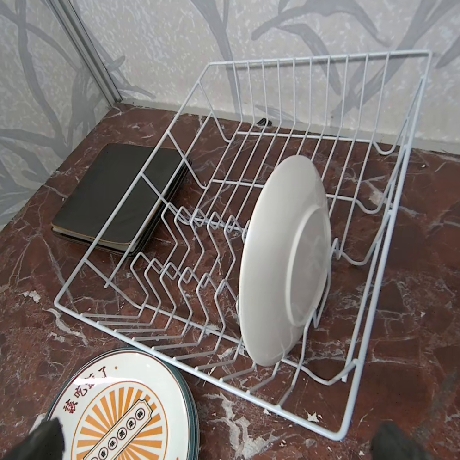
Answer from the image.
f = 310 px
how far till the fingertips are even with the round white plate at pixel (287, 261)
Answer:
Close to 17.1 cm.
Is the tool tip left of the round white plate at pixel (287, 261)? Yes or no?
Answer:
yes
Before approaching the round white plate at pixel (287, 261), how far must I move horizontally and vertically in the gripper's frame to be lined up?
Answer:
Move the gripper 6.5 cm right and 3.4 cm down.
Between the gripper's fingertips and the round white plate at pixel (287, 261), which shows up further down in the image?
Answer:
The gripper's fingertips are further down in the image.
